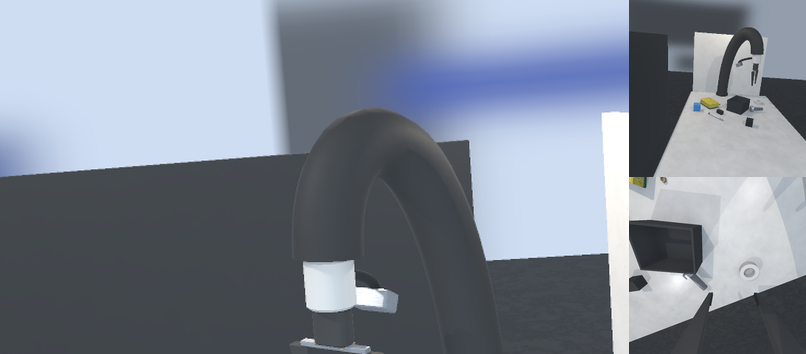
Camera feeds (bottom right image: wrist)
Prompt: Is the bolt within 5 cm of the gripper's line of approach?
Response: no

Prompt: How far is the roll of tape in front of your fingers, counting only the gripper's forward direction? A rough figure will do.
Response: Projected onto the approach axis, the distance from the fingertips to the roll of tape comes to 13 cm.

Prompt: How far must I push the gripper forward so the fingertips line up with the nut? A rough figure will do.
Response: The axial distance from the jaws to the nut is 13 cm.

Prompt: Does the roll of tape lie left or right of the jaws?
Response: To center on the roll of tape, the arm must translate right.

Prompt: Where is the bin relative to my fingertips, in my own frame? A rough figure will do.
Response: Expressed in the hand's own frame, the displacement to the bin is 17 cm to the left, 4 cm up and 13 cm forward.

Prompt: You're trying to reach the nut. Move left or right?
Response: Relative to the end effector, the nut falls on the left.

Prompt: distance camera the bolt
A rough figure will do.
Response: The range from the camera to the bolt is 27 cm.

